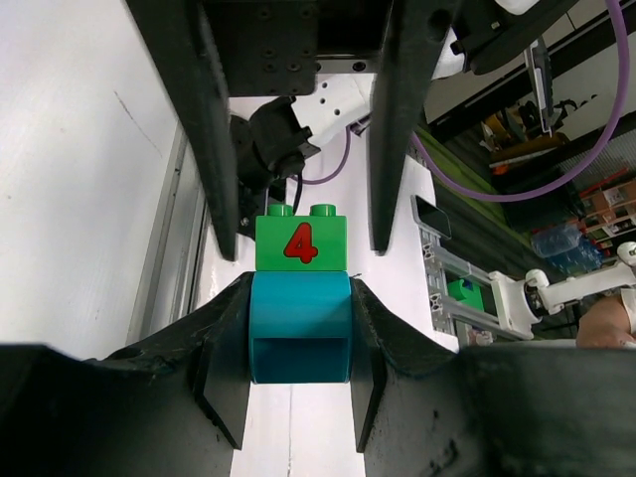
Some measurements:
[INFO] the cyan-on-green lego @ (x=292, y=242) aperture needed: 2 centimeters
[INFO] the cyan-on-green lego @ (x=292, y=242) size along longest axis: 3 centimeters
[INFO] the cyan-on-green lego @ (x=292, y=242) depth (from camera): 14 centimeters
